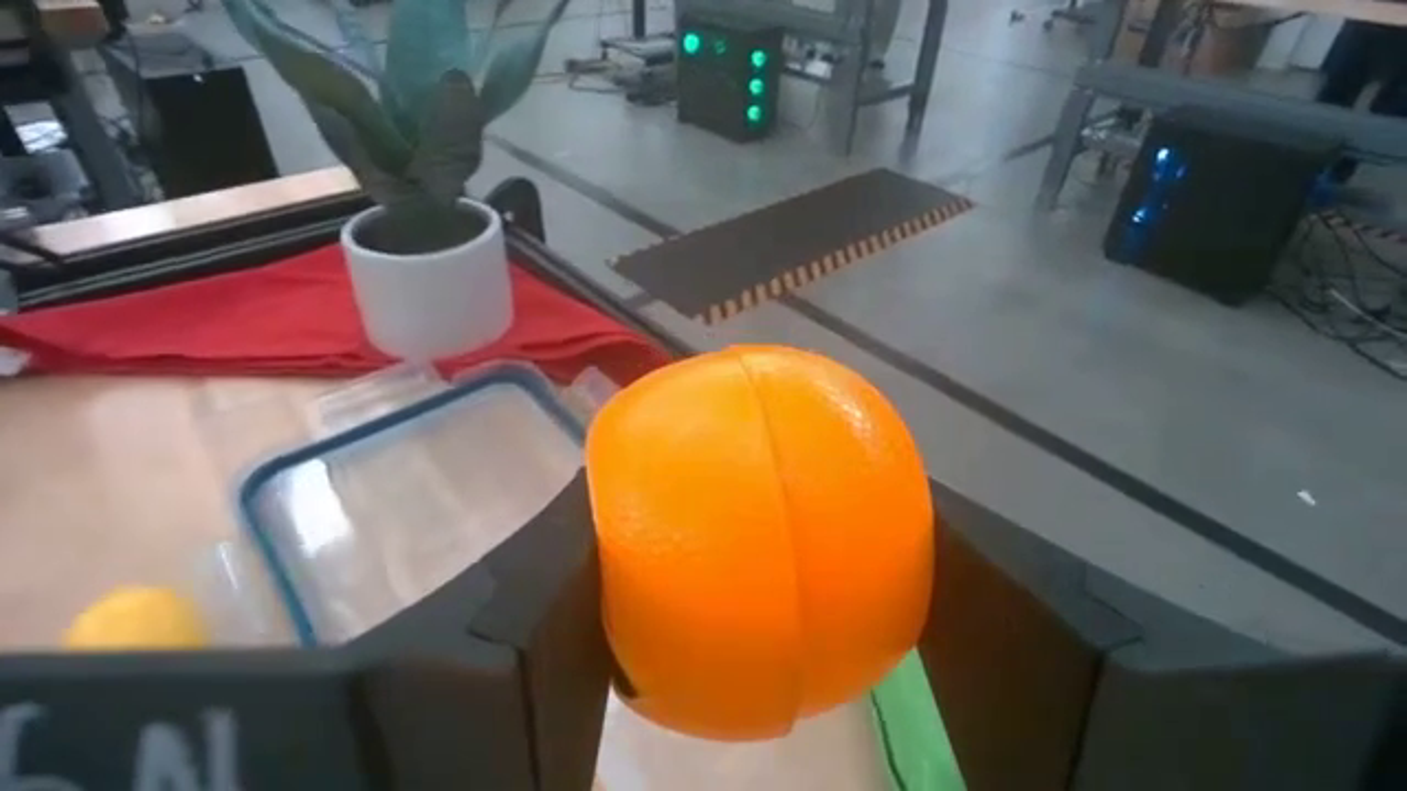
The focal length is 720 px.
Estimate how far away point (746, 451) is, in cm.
8.5
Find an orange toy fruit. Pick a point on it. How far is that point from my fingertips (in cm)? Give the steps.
Where the fingertips would meet: at (771, 515), depth ≈ 10.9 cm
Orange toy fruit: at (759, 482), depth ≈ 8.3 cm
Forward = object depth − fingertip depth = 8.3 − 10.9 = -2.6 cm
Right of the fingertips ≈ -0.4 cm
Down from the fingertips ≈ -0.8 cm
Straight-line distance = √(forward² + right² + down²) = √((-2.6)² + (-0.4)² + (-0.8)²) = 2.7 cm
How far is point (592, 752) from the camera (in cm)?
8.1
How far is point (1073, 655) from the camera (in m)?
0.064
